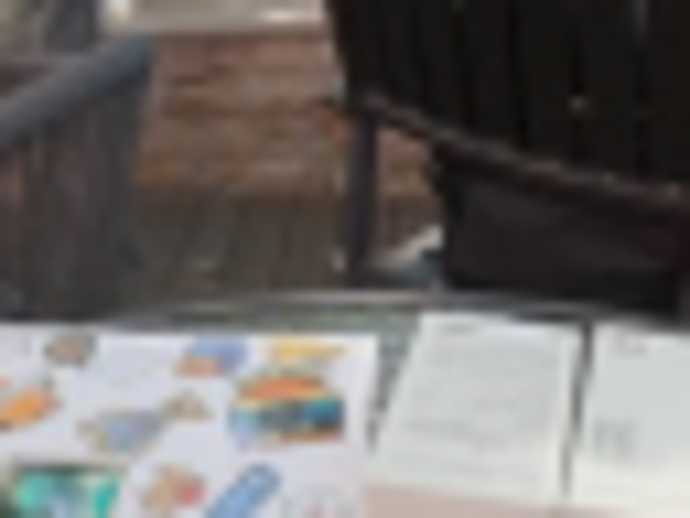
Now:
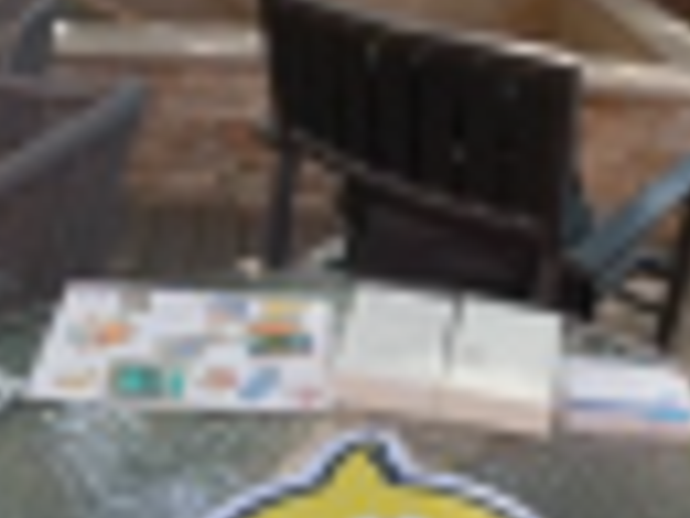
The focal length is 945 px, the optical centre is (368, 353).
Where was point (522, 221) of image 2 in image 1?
[669, 193]
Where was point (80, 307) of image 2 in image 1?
out of view
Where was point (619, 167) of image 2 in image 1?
out of view
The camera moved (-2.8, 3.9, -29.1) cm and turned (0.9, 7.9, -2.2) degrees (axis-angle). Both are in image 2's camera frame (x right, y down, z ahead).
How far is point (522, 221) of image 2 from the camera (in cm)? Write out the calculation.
In image 1: (669, 193)
Lens distortion: too large to triangulate
Depth: about 114.8 cm
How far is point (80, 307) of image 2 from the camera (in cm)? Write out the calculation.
In image 1: out of view, so can't triangulate
Depth: about 70.8 cm
